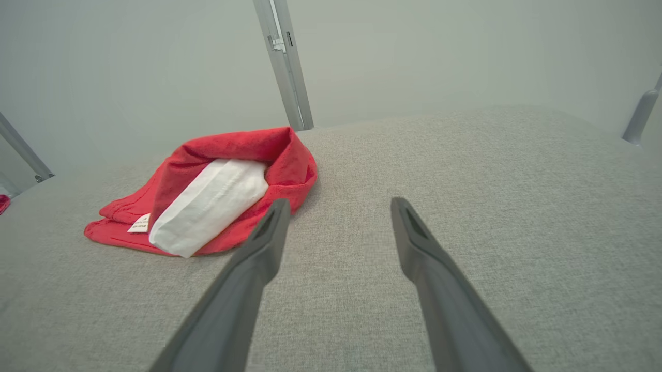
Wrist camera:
Give the depth of the garment at pixel (x=233, y=148) relative to the camera. A rough figure will do. Looks like 22 cm.
What's the camera depth reading for the post at pixel (x=284, y=62)? A rough figure will do. The depth is 64 cm.
Tell me whether the surface at (x=233, y=300) is closer to the camera than the surface at (x=545, y=268). (Y/N) Y
Please report the distance between the lens and the surface at (x=566, y=341). A rough figure will do. The depth is 14 cm.
At what distance from the camera does the surface at (x=349, y=347) appear? A rough figure will do. It's 16 cm away.
When you look at this photo, can you tell me which of the two, the surface at (x=195, y=42) or the surface at (x=90, y=354), is positioned farther away from the camera that took it? The surface at (x=195, y=42) is further away.
